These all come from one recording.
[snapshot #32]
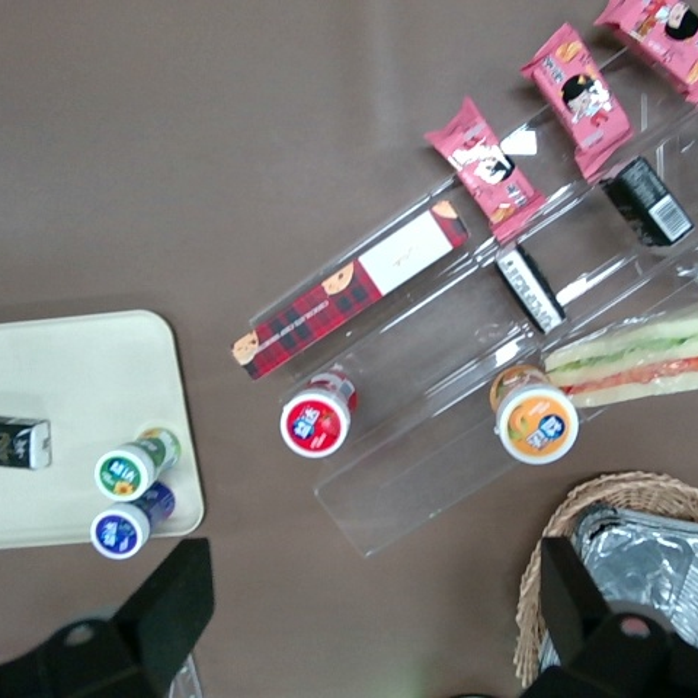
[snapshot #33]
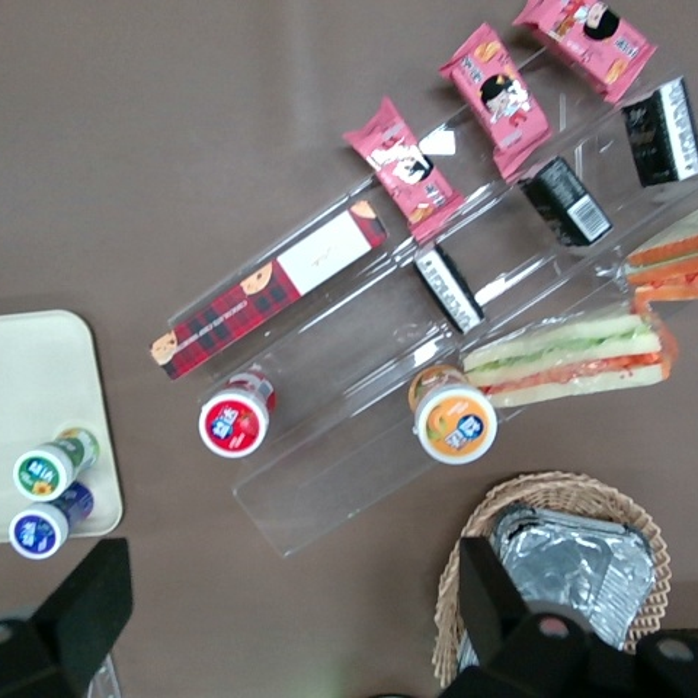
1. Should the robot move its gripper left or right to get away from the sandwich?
left
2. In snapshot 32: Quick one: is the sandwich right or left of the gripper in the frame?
right
